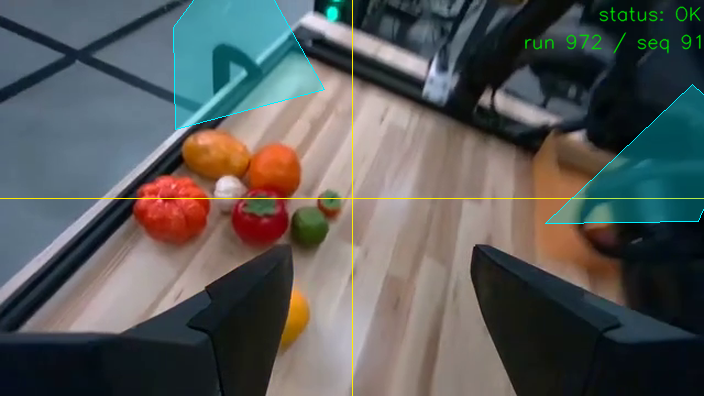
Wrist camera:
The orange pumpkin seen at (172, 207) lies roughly 35.3 centimeters from the fingertips.
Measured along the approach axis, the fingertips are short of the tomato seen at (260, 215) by 28.1 centimeters.
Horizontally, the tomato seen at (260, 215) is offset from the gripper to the left.
